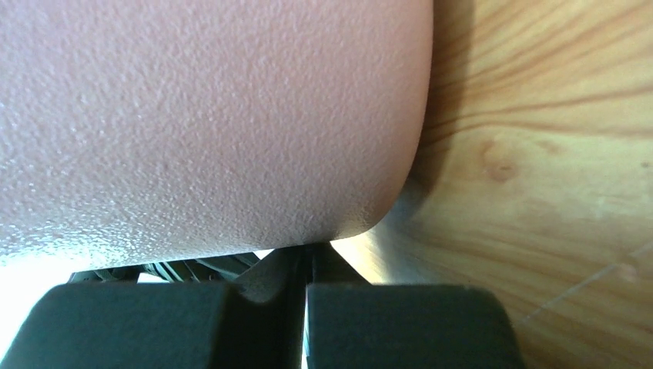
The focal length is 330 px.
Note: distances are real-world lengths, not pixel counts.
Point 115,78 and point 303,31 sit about 34 millimeters from each other.
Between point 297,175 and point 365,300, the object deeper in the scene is point 297,175.
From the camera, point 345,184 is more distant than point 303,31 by 21 millimeters.
